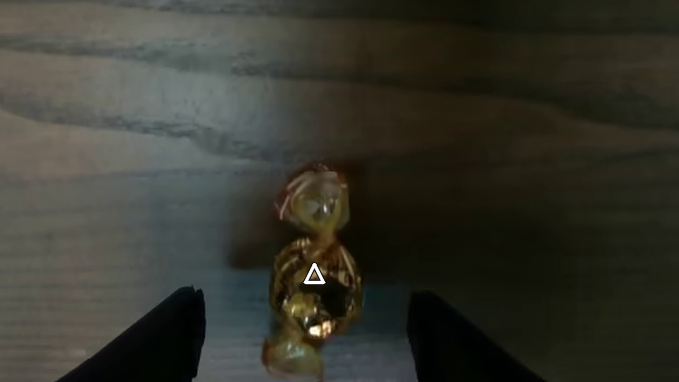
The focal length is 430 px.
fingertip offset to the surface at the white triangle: Right 0.0 centimetres, up 0.7 centimetres, back 0.2 centimetres.
